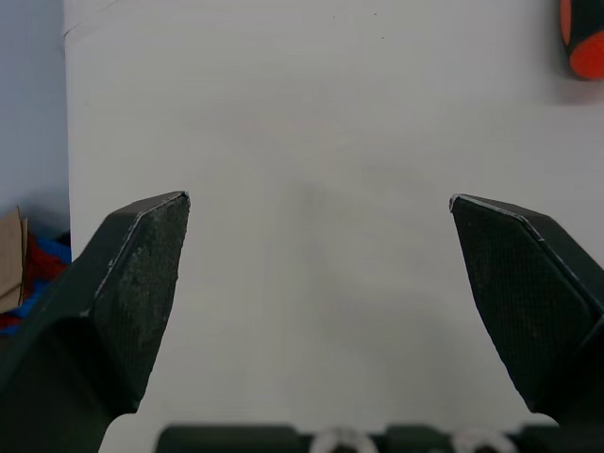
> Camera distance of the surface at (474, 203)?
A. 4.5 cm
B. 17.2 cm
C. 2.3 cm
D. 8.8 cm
D
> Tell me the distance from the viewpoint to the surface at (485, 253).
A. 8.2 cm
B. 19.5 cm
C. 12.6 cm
A
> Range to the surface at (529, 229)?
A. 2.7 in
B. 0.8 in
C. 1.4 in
A
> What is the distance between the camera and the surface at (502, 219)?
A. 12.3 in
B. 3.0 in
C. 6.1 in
B
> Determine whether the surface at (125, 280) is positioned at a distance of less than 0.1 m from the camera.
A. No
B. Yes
B
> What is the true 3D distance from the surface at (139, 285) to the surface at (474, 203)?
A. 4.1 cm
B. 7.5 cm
B
